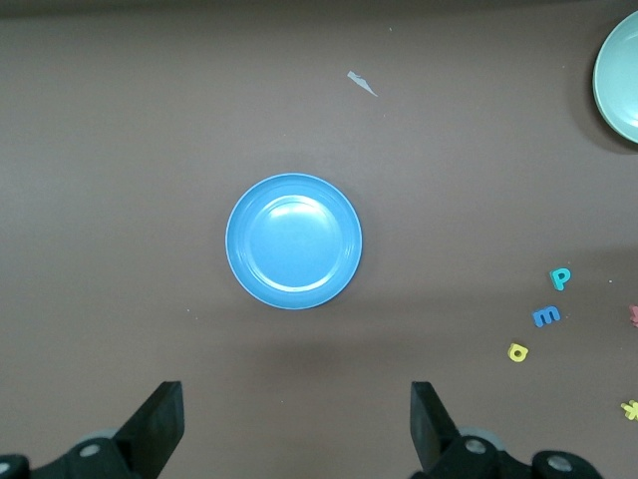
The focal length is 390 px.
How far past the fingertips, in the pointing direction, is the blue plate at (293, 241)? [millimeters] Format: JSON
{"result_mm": 417}
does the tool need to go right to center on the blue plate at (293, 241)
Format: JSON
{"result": false}
